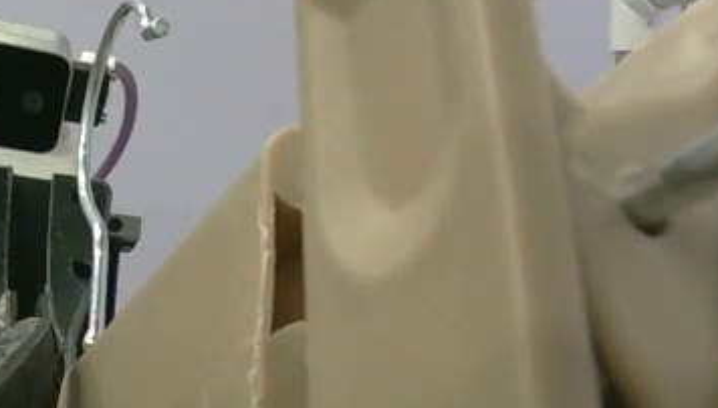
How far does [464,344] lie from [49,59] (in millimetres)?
289

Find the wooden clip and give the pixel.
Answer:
(519, 273)

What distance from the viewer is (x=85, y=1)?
2.291 feet

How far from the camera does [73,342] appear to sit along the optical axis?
0.254 metres

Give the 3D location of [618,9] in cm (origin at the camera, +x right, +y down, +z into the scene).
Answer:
(14.0, -10.7, 50.8)

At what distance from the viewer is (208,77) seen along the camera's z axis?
0.719 metres

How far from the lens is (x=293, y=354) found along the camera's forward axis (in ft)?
0.256

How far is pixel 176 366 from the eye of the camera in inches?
3.95

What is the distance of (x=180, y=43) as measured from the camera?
711 mm

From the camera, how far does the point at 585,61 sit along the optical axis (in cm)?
74.3

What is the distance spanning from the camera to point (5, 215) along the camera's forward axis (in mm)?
277

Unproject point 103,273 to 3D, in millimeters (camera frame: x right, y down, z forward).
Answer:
(-86, 24, 286)
